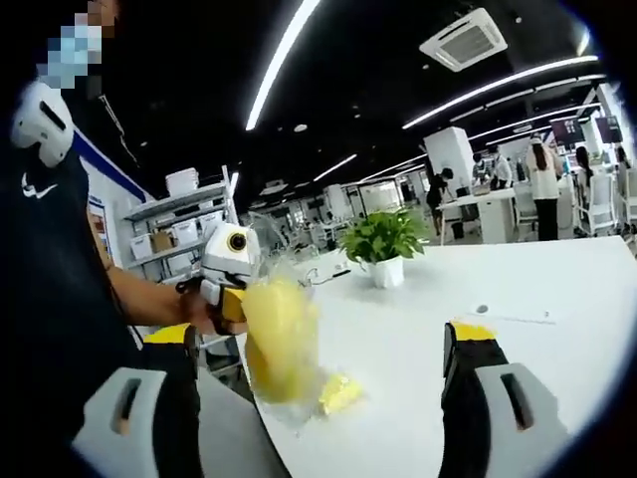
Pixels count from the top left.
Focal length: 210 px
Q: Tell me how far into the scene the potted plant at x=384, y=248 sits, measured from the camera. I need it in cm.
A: 80.0 centimetres
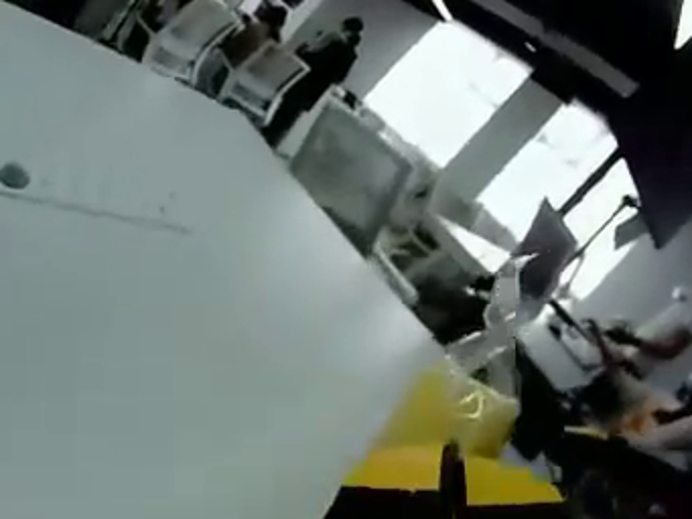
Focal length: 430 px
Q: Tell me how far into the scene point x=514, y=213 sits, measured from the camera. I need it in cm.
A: 401.1 centimetres
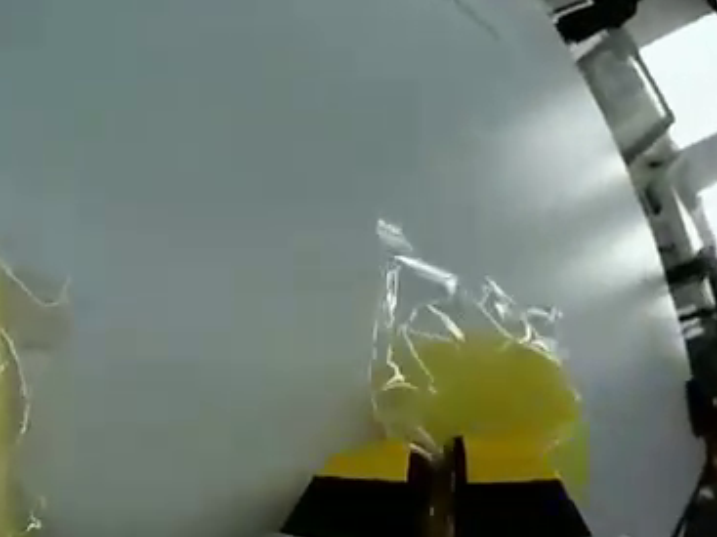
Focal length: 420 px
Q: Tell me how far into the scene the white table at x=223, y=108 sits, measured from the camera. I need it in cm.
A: 12.3 centimetres
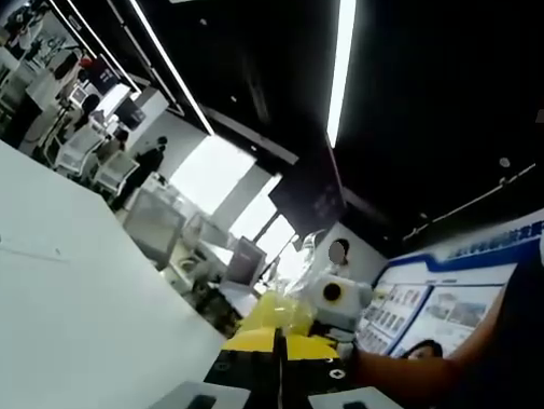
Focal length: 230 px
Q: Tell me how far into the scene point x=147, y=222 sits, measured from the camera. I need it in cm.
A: 128.2 centimetres
